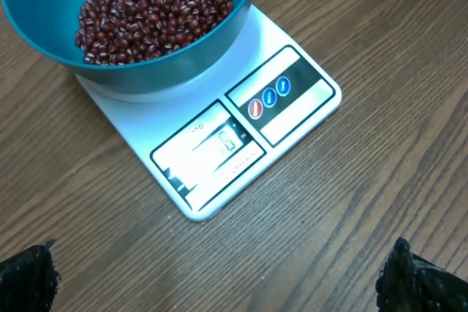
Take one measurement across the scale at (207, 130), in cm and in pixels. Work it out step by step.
True size ≈ 15.2 cm
Edge pixels: (135, 154), (283, 30)
Size in pixels = √((283 - 135)² + (154 - 30)²) = 193 px
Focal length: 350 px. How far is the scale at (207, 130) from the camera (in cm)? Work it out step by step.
Depth = focal length × true size / size in pixels = 350 × 15.2 / 193 = 27.6 cm
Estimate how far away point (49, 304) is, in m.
0.10
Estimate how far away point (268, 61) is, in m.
0.27
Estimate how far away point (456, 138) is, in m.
0.26
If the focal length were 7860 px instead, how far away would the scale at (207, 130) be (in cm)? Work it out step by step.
Depth = focal length × true size / size in pixels = 7860 × 15.2 / 193 = 619.0 cm
